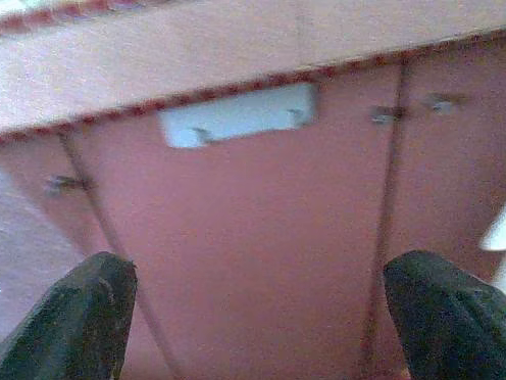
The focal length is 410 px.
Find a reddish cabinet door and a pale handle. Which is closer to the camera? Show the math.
Reddish cabinet door: at (241, 255), depth ≈ 56.2 cm
Pale handle: at (235, 115), depth ≈ 40.4 cm
Compare the depths: 40.4 < 56.2
Closer: pale handle
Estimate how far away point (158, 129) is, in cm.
40.7
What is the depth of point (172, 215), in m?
0.494
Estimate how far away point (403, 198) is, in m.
0.527
